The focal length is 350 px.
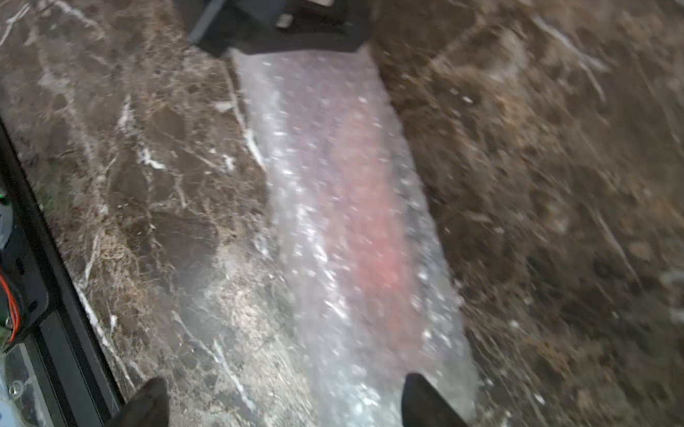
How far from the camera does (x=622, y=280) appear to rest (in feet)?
0.663

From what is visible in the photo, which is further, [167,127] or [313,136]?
[167,127]

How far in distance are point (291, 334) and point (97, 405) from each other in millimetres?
157

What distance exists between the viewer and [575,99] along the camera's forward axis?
21.5 cm

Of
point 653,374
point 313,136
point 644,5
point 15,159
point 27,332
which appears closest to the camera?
point 313,136

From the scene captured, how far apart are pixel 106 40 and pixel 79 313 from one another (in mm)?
221

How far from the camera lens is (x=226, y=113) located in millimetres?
246

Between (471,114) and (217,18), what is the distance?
0.165 m

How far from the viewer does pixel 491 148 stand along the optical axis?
0.218 metres

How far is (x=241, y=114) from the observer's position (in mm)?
244

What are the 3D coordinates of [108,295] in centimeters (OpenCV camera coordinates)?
(-18.0, 6.0, 24.3)

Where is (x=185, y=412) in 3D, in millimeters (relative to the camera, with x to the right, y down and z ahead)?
(-106, 125, 224)

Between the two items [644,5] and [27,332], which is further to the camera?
[27,332]

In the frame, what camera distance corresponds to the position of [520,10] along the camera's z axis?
8.87 inches

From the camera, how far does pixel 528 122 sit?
0.217 metres

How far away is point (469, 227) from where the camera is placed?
0.214 meters

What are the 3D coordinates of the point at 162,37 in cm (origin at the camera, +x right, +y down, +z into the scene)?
(-15.1, -13.8, 26.4)

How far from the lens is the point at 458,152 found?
22.0 centimetres

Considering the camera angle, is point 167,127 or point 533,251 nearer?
point 533,251

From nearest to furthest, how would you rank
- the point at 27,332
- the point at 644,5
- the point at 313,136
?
1. the point at 313,136
2. the point at 644,5
3. the point at 27,332

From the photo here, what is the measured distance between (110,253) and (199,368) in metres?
0.111

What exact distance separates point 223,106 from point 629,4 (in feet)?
0.820

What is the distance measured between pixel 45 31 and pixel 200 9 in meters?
0.317
